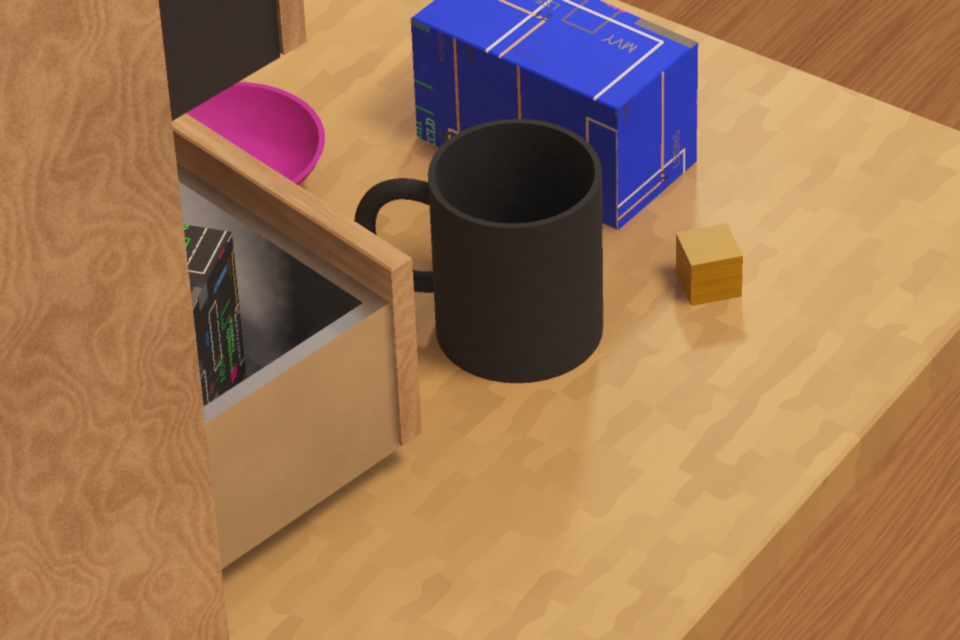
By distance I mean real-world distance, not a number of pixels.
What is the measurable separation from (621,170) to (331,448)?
232 mm

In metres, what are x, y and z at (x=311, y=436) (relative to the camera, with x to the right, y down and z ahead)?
(-0.071, 0.049, 1.500)

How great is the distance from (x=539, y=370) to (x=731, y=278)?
0.105 metres

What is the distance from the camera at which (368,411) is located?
152.2cm

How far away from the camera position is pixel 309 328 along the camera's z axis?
1541 millimetres

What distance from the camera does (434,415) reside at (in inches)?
62.55

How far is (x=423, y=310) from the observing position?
5.391 feet

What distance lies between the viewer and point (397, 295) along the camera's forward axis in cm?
149.4

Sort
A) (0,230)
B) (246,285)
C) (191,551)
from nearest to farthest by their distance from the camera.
(0,230) < (191,551) < (246,285)

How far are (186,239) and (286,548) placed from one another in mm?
140

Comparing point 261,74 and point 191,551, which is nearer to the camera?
point 191,551

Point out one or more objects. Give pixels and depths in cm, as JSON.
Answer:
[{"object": "mug", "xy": [507, 272], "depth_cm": 156.0}, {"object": "block", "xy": [709, 264], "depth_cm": 162.6}]

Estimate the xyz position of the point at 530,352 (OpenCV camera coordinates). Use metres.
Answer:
(0.023, 0.015, 1.591)

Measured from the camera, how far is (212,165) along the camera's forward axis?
155.0 cm

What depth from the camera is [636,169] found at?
1672mm

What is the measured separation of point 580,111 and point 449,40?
0.078 meters

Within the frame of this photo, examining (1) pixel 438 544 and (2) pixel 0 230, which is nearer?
(2) pixel 0 230

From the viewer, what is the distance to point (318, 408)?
1.494 m
